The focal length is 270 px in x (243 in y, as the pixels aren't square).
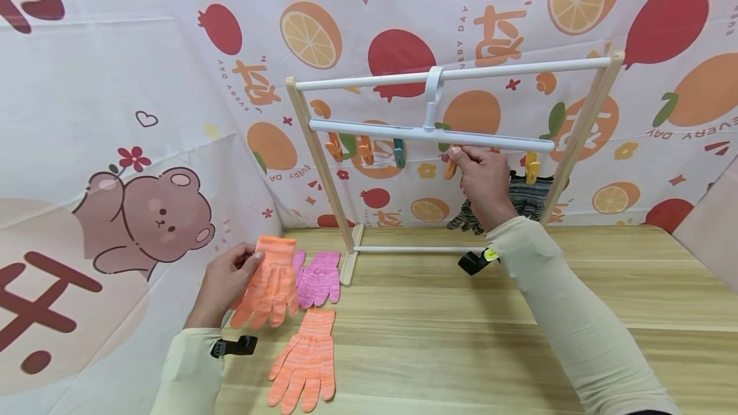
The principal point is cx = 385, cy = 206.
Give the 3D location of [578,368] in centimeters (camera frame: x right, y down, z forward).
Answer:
(20.4, 19.1, 28.8)

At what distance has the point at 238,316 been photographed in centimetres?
46.2

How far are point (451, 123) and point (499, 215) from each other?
0.270m

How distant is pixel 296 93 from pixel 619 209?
31.02 inches

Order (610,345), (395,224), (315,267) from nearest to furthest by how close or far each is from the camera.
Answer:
(610,345), (315,267), (395,224)

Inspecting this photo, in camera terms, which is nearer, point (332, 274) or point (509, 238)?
point (509, 238)

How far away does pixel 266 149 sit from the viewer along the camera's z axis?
1.560 metres

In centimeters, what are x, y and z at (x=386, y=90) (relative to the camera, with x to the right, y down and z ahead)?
(0.1, -23.7, 49.8)

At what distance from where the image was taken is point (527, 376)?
440 mm

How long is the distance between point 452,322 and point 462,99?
0.460 metres

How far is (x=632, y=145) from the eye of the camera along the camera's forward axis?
0.572m

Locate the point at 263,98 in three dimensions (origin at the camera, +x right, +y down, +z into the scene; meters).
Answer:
(-0.242, -0.235, 0.533)

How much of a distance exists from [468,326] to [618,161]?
1.673 ft

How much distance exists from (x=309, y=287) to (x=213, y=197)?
0.943 ft

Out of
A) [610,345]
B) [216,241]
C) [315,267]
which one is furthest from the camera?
[315,267]

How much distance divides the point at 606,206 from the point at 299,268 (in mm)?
776

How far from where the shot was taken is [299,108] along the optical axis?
0.410 m

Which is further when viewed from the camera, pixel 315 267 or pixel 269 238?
pixel 315 267

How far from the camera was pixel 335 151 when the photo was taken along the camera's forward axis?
1.482 ft

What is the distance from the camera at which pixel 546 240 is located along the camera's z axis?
0.323 metres

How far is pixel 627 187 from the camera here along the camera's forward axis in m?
0.638

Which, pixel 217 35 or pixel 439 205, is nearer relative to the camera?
pixel 217 35

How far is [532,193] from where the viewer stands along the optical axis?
1.524 ft
